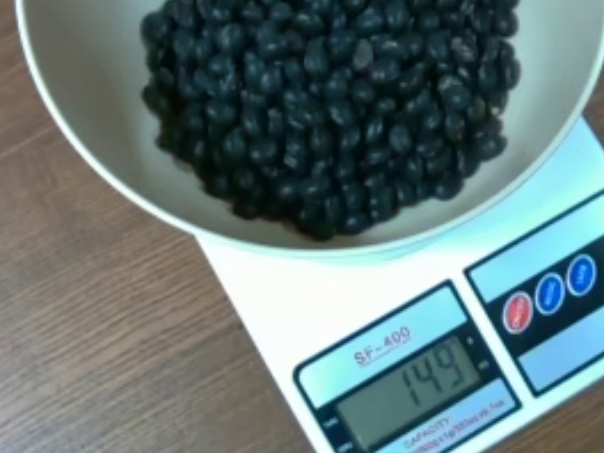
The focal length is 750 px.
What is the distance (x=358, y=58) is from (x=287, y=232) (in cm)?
6.3

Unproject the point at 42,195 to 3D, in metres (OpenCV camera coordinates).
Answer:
(-0.100, -0.012, 0.322)

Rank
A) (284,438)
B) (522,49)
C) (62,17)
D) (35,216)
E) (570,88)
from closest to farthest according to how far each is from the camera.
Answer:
(570,88) < (62,17) < (522,49) < (284,438) < (35,216)

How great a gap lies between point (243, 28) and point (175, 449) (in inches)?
6.19

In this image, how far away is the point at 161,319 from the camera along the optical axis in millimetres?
305

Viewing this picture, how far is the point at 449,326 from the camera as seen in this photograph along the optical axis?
27.0 centimetres

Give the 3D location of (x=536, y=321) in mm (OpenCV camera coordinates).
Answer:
(88, 36, 268)

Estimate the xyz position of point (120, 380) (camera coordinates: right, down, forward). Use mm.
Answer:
(-68, 60, 302)

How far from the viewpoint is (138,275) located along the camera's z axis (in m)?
0.31

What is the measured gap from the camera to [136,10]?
0.27 m

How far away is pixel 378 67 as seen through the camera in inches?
9.97

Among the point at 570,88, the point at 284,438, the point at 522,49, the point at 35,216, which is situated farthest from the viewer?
the point at 35,216

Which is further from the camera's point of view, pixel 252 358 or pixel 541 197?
pixel 252 358

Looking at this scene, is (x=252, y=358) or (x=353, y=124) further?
(x=252, y=358)

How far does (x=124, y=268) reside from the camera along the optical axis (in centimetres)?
31.1

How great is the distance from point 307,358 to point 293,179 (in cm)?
6.6

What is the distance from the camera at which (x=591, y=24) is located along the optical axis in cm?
21.0

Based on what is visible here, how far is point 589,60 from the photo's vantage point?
0.20 m

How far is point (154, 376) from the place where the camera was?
11.83 inches

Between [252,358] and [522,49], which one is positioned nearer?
[522,49]

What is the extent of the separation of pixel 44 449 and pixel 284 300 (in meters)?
0.11

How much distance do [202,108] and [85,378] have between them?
0.382 ft

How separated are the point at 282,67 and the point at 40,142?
0.12 m
